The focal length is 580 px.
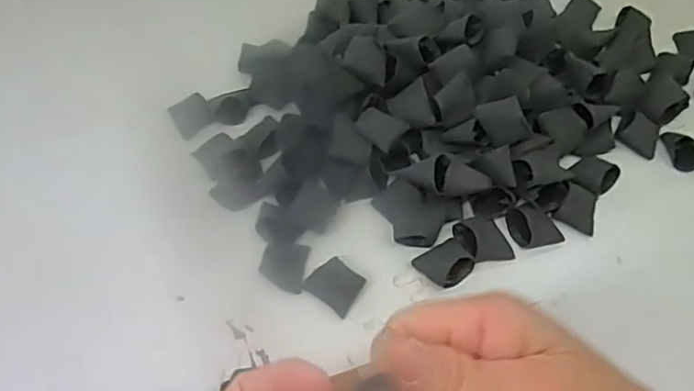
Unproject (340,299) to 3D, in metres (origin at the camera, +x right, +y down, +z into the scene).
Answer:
(-0.005, 0.081, 0.447)

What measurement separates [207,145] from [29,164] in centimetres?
16.8

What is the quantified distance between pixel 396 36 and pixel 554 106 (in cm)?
15.6

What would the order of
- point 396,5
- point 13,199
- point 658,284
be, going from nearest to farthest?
point 658,284 → point 13,199 → point 396,5

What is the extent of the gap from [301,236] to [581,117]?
26.7 cm

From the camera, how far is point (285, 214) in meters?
0.481

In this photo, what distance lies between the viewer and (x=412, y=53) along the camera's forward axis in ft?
1.645

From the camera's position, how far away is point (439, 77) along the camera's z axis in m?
0.505

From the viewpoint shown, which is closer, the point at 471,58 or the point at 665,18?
the point at 471,58

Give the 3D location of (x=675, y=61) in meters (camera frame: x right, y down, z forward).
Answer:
(0.328, -0.133, 0.578)

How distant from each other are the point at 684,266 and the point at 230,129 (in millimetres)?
411

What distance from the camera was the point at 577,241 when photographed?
478mm

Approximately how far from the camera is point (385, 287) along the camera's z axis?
0.457 m

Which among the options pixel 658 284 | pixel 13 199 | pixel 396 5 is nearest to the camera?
pixel 658 284

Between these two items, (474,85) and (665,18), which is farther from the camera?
(665,18)

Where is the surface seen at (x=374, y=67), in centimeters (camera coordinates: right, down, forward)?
(2.3, -10.8, 49.0)

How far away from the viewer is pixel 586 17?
2.029ft

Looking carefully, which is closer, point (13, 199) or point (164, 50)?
point (13, 199)

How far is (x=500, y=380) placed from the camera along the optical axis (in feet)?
0.583

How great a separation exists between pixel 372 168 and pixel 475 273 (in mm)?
121

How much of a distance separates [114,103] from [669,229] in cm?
52.6

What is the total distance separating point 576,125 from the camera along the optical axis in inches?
19.96

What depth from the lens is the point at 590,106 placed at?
517 mm
